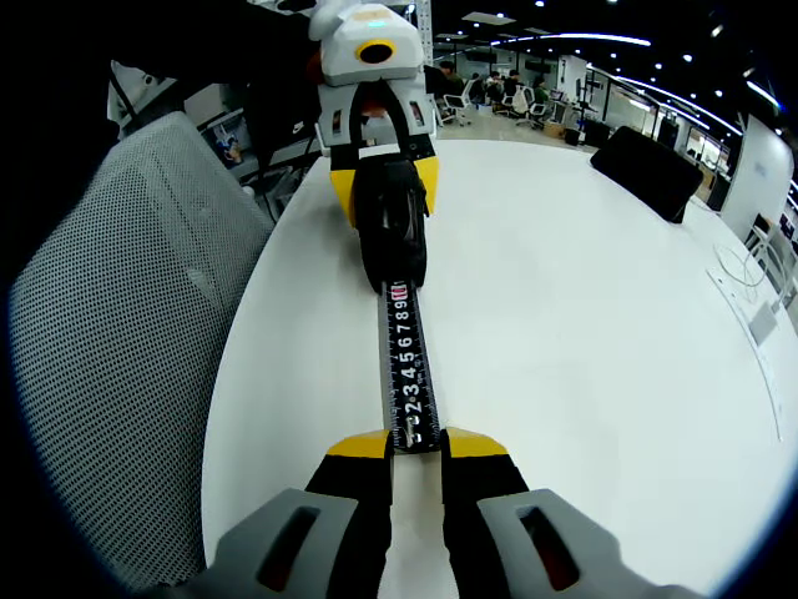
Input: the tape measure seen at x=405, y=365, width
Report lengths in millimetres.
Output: 24 mm
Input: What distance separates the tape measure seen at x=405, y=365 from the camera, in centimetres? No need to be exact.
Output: 14 cm
